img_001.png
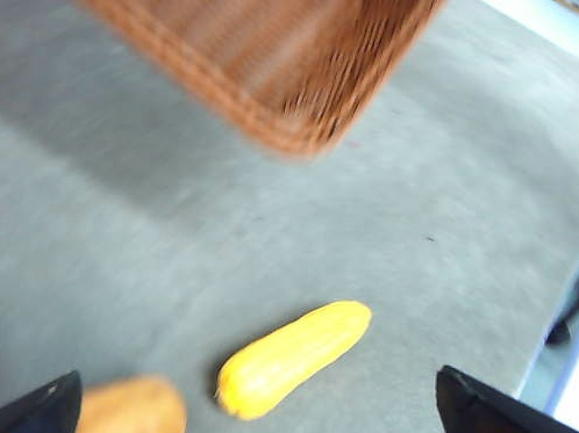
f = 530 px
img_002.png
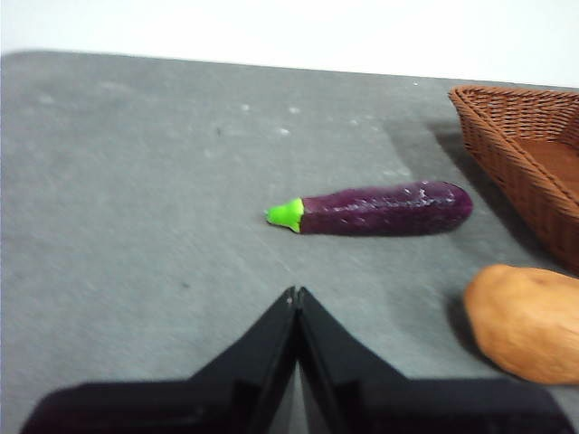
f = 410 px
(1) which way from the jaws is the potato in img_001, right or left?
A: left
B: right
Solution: A
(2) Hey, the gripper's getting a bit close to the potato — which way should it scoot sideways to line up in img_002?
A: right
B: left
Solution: A
